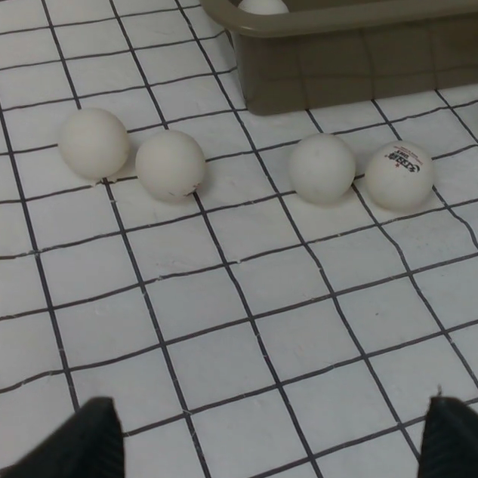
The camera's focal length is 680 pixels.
To reach the box at 358,47, does the plain ball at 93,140 need to go left or right, judging by the image?
Answer: Right.
Robot gripper fingers open to 0.02m: is the plain ball too wide to fit between them?
Answer: Yes.
Up or down: where is the box at 358,47 in the image relative to the plain ball?
Answer: Up.
